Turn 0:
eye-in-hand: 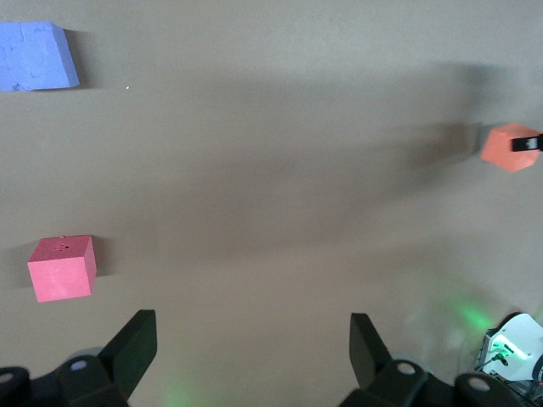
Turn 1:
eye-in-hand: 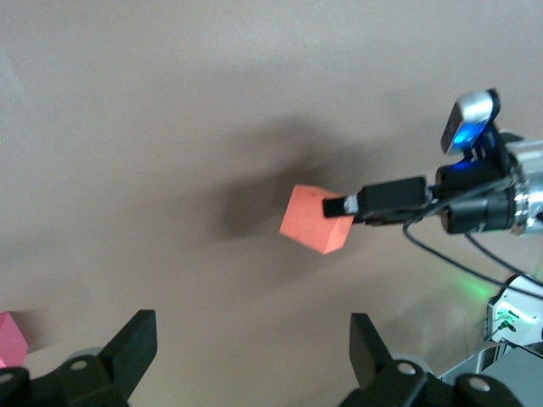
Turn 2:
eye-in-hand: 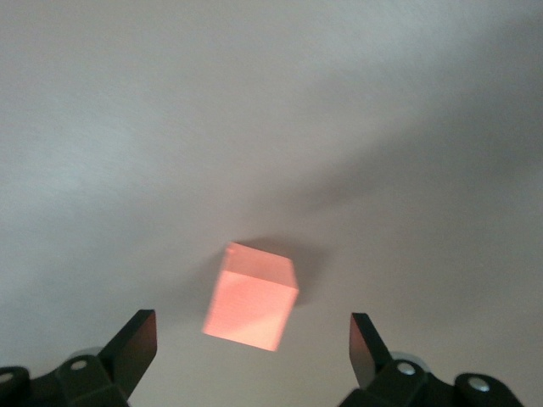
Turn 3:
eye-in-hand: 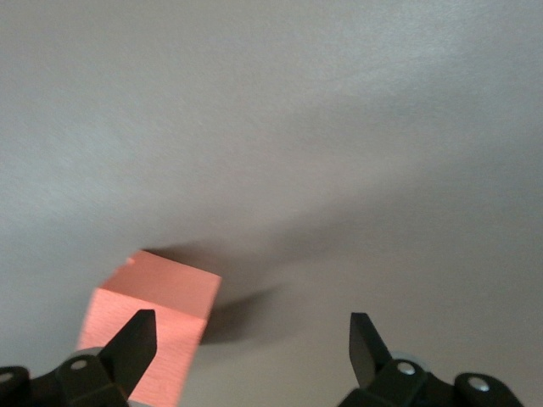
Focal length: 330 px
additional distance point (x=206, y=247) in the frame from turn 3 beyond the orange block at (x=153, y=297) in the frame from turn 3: 2.0 inches
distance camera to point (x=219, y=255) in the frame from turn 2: 12.2 inches
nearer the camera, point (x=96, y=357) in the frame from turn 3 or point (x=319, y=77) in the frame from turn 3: Point (x=96, y=357) in the frame from turn 3
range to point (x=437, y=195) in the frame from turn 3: 8.7 inches
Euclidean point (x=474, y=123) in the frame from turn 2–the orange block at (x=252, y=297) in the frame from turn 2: 9.5 inches
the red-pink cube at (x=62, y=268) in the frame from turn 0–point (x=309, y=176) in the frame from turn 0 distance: 14.5 inches
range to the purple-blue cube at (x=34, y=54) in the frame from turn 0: 12.5 inches
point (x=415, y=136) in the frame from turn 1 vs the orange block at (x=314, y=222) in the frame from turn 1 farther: Point (x=415, y=136) in the frame from turn 1
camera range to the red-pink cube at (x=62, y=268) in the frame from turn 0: 15.9 inches
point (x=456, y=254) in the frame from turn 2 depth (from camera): 12.5 inches
